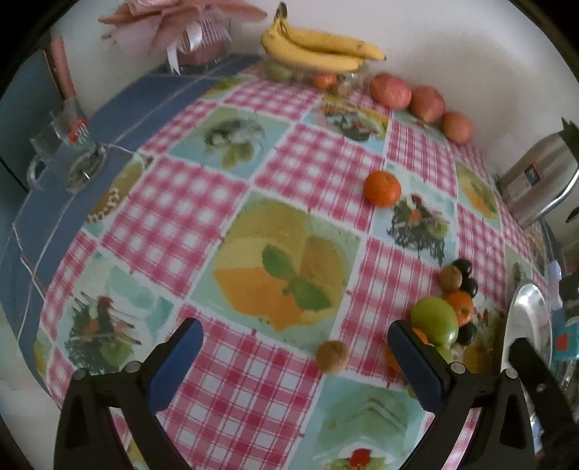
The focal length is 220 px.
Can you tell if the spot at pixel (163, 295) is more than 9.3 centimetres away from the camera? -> Yes.
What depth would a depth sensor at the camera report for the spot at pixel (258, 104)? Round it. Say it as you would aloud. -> Twenty-six centimetres.
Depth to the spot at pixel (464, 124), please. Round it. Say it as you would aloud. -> Twenty-seven centimetres.
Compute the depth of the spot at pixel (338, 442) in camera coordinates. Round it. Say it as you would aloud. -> Thirteen centimetres.
